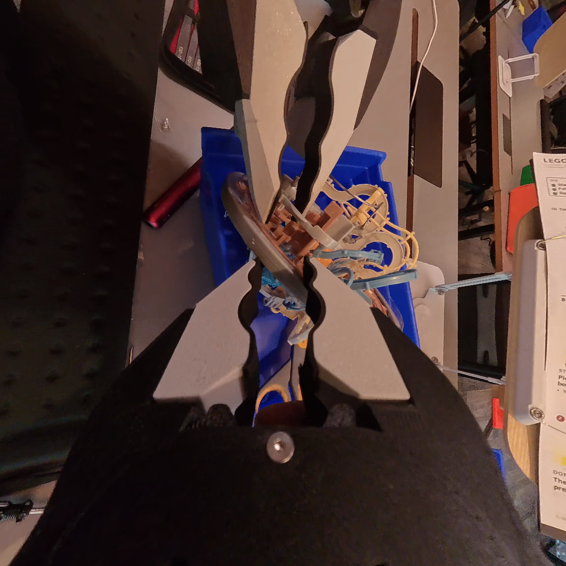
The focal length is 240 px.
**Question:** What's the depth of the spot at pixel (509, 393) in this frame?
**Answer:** The depth is 0.274 m.

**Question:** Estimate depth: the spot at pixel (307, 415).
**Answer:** It's about 0.119 m away.

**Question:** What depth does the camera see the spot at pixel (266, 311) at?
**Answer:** 0.299 m, roughly.

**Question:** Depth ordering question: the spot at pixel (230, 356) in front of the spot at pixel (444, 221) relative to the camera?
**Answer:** yes

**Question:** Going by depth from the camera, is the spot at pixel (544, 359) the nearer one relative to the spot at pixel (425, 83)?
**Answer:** yes

